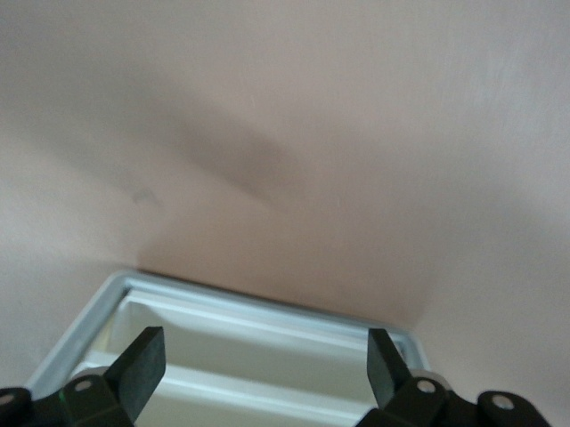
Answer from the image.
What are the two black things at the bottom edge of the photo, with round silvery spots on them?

the gripper's fingers

What is the distance between the camera and the point at (138,376), in inches?

4.9 inches.

Does the spot @ (267,333) fall at a range of less than 29 inches from the camera?

Yep.

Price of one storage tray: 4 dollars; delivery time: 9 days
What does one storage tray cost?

4 dollars

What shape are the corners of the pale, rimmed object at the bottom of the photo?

rounded

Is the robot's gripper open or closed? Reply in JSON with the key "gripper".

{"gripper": "open"}

